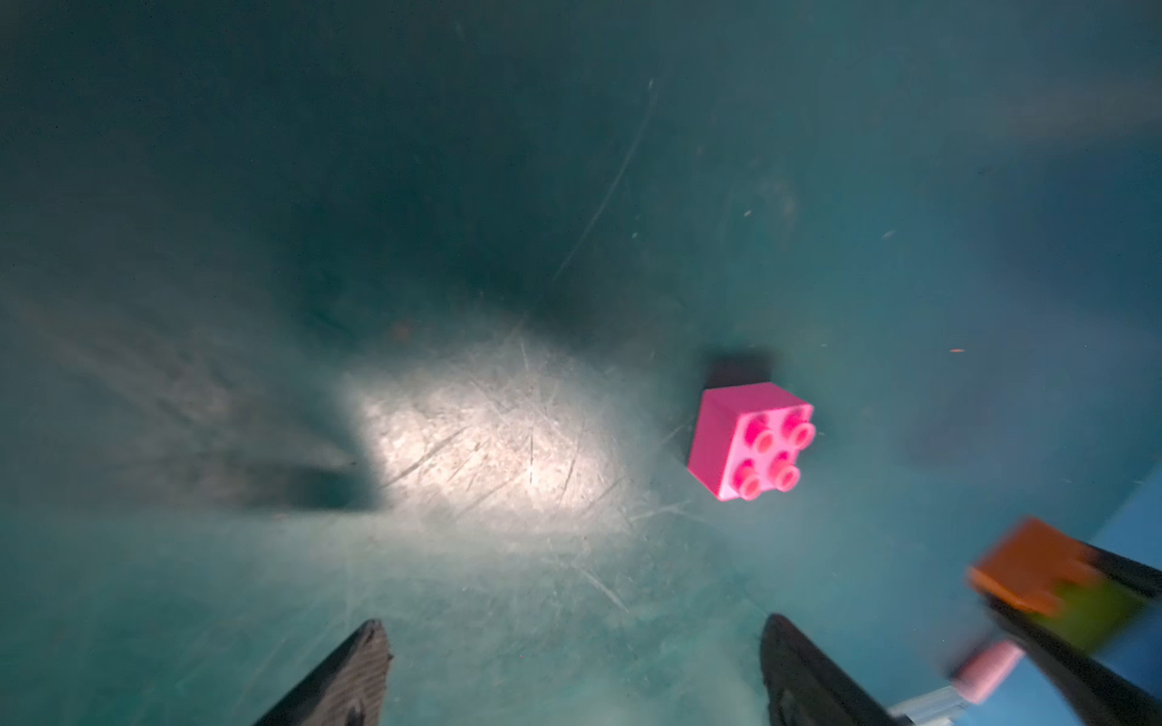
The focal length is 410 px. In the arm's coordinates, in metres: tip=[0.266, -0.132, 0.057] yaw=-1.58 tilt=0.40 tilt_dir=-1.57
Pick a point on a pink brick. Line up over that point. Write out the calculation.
Pink brick: pixel (752, 434)
Going straight down, the gripper lands at: (525, 492)
Error right in the image ≈ 0.071 m
Error up in the image ≈ 0.015 m
Image right, in the arm's axes = (cos(yaw), sin(yaw)) = (cos(-1.58), sin(-1.58)) = (-0.009, -1.000)
Image up, in the arm's axes = (-sin(yaw), cos(yaw)) = (1.000, -0.009)
Move = error right × image right + error up × image up = 0.071 × (-0.009, -1.000) + 0.015 × (1.000, -0.009) = (0.014, -0.071) m
New position = tip + move = (0.266, -0.132) + (0.014, -0.071) = (0.280, -0.203) m
Length of the move = √(0.014² + (-0.071)²) = 0.072 m
Lined up before the move (within 0.02 m)? 0.072 ≥ 0.02, so no
